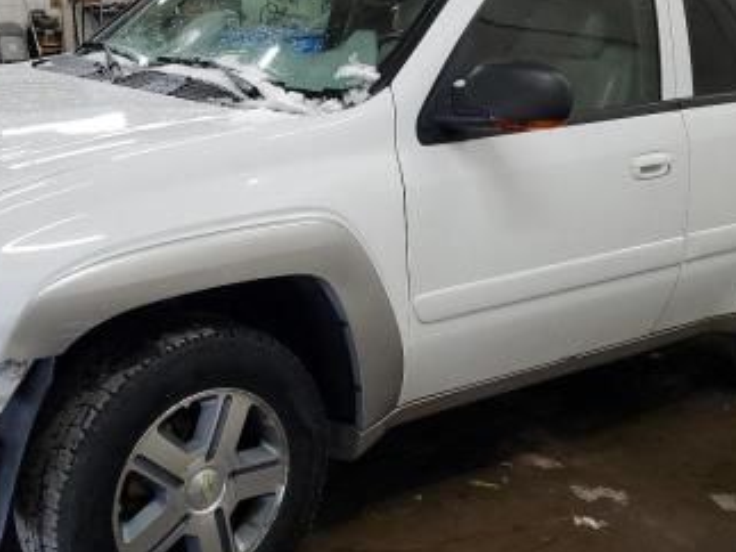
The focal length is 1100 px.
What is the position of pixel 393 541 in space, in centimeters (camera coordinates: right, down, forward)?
(7, 73, 303)

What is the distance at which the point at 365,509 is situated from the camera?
321 cm

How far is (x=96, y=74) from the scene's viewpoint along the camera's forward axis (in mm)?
3123

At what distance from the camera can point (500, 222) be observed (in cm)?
279

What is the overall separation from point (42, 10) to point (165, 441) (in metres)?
10.3

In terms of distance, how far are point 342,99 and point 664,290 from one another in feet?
4.25

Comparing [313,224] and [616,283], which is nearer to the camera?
[313,224]

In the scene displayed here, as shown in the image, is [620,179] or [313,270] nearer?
[313,270]

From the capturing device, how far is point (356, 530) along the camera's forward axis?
3.09m

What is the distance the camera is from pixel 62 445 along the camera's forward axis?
2.20 meters

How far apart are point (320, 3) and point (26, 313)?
1.37 m

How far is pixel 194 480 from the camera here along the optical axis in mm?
2408

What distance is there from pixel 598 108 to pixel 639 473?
48.4 inches

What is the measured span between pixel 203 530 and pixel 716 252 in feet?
6.19

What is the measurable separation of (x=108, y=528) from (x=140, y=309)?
0.46 meters

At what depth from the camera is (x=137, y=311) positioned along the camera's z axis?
91.0 inches

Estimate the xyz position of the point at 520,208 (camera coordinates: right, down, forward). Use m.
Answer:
(0.39, -0.17, 2.84)

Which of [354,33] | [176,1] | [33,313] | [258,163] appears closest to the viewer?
[33,313]

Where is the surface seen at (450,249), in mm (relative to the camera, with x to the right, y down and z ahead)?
(199, -64, 2702)

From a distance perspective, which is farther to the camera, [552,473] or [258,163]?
[552,473]

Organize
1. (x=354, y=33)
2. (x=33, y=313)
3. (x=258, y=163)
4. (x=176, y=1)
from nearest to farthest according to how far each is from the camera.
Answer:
(x=33, y=313), (x=258, y=163), (x=354, y=33), (x=176, y=1)

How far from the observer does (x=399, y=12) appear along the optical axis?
2794 millimetres

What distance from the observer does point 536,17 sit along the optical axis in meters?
2.97
